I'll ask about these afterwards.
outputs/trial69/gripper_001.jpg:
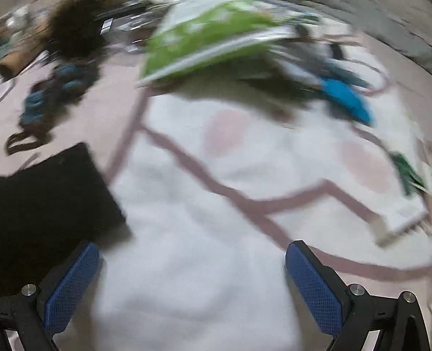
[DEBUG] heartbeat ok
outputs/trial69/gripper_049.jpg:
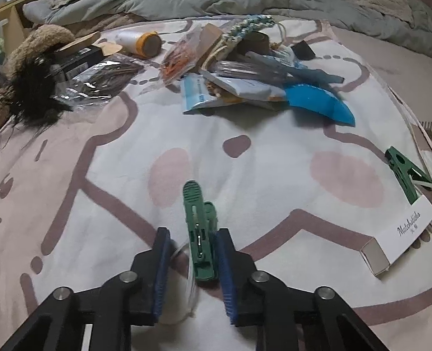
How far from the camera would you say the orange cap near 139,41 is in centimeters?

28.2

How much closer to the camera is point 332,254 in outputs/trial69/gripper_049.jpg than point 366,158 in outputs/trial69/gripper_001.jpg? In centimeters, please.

6.6

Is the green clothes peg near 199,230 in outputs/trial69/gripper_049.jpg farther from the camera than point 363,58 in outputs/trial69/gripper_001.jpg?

No.

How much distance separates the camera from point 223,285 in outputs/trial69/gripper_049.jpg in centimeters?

8.2

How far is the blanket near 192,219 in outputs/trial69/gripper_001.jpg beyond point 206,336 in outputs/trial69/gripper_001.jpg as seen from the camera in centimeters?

3.8

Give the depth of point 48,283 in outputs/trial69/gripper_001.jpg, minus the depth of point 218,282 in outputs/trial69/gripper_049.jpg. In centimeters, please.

-4.1

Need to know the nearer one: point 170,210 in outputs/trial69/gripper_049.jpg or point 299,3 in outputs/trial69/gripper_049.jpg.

point 170,210 in outputs/trial69/gripper_049.jpg

